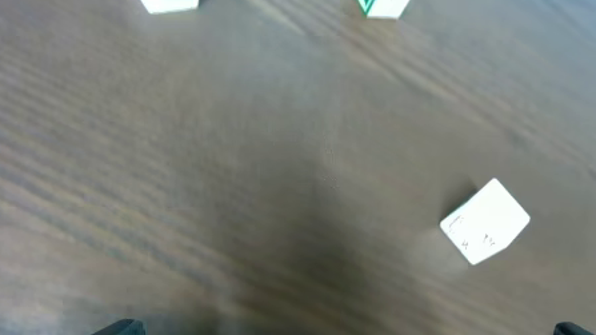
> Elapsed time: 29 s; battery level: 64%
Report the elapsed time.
The elapsed time is 29 seconds.
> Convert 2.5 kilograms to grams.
2.5 kilograms is 2,500 grams.
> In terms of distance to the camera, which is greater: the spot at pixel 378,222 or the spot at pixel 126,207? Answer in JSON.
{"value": "spot at pixel 378,222"}
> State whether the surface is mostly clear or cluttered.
Mostly clear.
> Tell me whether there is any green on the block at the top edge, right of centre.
Yes, there is.
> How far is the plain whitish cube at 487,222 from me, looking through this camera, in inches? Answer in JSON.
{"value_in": 8.6}
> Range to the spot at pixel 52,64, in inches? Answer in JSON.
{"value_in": 8.8}
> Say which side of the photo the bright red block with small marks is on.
The block with small marks is white, not red, and it is on the right side.
